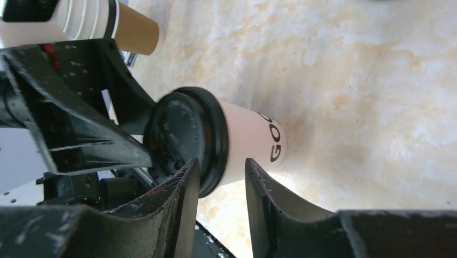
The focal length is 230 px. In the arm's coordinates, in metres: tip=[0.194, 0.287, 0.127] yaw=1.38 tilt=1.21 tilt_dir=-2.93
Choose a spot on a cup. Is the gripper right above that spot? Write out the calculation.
Cup: pixel (202, 128)
Going straight down, the gripper lands at: (307, 165)
Error right in the image ≈ -0.015 m
Error up in the image ≈ 0.023 m
Image right, in the arm's axes = (cos(yaw), sin(yaw)) = (cos(1.38), sin(1.38)) = (0.190, 0.982)
Image up, in the arm's axes = (-sin(yaw), cos(yaw)) = (-0.982, 0.190)
Move = error right × image right + error up × image up = -0.015 × (0.190, 0.982) + 0.023 × (-0.982, 0.190) = (-0.025, -0.010) m
Goal = tip + move = (0.194, 0.287) + (-0.025, -0.010) = (0.169, 0.277) m
Distance to move = √((-0.025)² + (-0.010)²) = 0.027 m
Lined up (within 0.02 m)? 0.027 ≥ 0.02, so no
